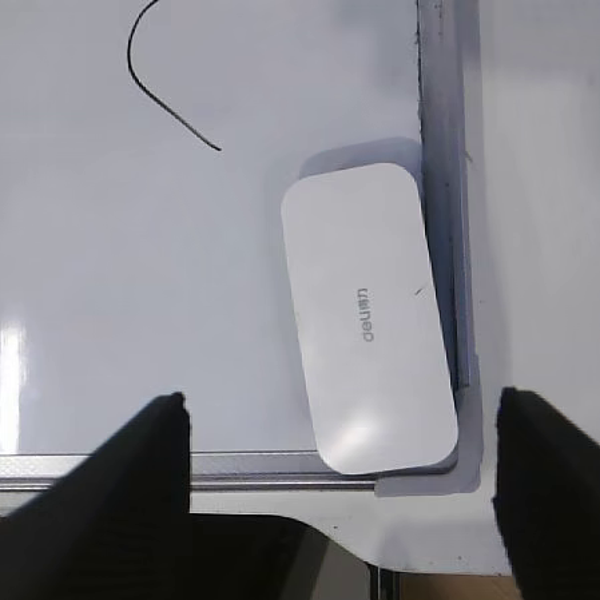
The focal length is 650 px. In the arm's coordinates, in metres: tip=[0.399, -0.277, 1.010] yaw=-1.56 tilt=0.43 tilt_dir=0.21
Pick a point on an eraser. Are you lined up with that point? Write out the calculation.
Eraser: at (369, 317)
Spot straight below the gripper: (365, 351)
Error right in the picture ≈ 0.002 m
Error up in the picture ≈ 0.015 m
Picture right, in the arm's axes = (cos(yaw), sin(yaw)) = (cos(-1.56), sin(-1.56)) = (0.011, -1.000)
Picture up, in the arm's axes = (-sin(yaw), cos(yaw)) = (1.000, 0.011)
Move = error right * picture right + error up * picture up = 0.002 * (0.011, -1.000) + 0.015 * (1.000, 0.011) = (0.015, -0.002) m
Target = tip + move = (0.399, -0.277) + (0.015, -0.002) = (0.414, -0.279) m
Distance to move = sqrt(0.015^2 + (-0.002)^2) = 0.015 m
Lined up (within 0.02 m)? 0.015 < 0.02, so yes
